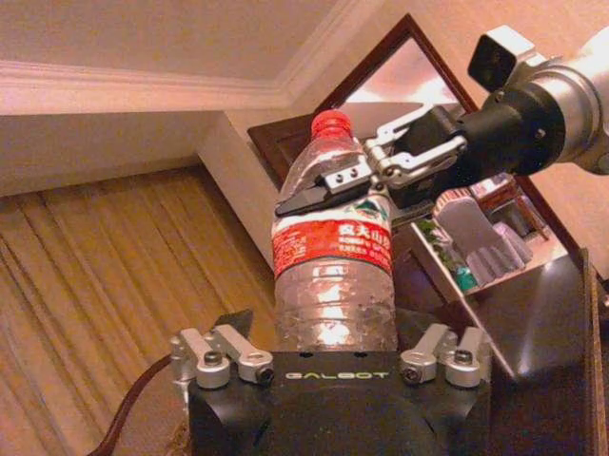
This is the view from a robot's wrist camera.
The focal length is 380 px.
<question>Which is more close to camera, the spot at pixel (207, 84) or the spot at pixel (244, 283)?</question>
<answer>The spot at pixel (207, 84).</answer>
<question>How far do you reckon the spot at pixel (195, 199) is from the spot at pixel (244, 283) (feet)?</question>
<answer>2.6 feet.</answer>
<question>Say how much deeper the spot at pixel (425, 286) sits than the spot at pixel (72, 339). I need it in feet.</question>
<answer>1.5 feet.</answer>
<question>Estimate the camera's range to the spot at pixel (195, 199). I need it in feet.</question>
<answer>9.8 feet.</answer>
